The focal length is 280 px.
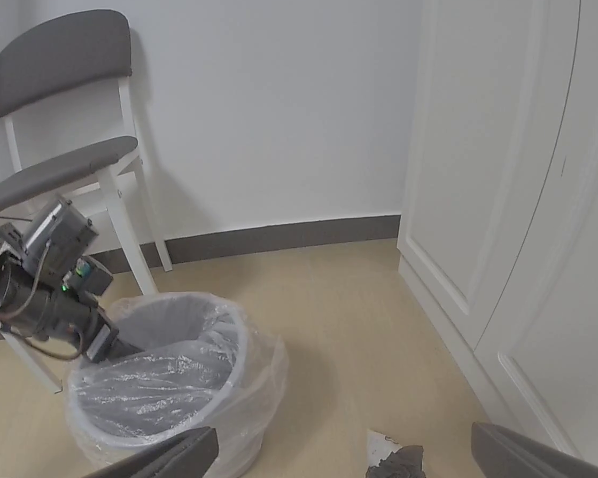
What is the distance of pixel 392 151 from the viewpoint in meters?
0.849

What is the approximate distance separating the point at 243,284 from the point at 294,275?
0.154 m

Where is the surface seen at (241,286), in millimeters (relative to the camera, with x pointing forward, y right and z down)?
(798, -170, 134)

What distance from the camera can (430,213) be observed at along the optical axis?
56.5 cm

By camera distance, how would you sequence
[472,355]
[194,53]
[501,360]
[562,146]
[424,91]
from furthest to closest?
[194,53] → [424,91] → [472,355] → [501,360] → [562,146]

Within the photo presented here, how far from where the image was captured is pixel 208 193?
0.852 metres

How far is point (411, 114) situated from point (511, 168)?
1.819 ft

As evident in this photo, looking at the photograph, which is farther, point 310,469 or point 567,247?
point 310,469

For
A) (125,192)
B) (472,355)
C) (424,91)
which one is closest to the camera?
(472,355)

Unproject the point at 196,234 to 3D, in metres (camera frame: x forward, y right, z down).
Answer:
(0.906, -0.336, -0.020)

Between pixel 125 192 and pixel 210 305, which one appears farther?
pixel 125 192

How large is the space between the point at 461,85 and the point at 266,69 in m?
0.507

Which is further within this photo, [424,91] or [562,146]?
[424,91]

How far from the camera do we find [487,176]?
0.373m

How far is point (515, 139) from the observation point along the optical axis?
0.306 meters

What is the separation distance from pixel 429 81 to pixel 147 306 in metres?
0.653

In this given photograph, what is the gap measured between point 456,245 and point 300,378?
0.408 m

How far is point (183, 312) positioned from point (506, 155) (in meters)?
0.516

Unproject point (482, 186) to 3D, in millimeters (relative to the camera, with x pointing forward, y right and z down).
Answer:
(388, 290, -96)

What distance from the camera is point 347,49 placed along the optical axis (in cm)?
70.2

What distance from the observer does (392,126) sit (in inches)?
31.98

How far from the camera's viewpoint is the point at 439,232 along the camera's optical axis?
1.757 feet

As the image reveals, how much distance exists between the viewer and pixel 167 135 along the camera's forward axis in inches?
29.89
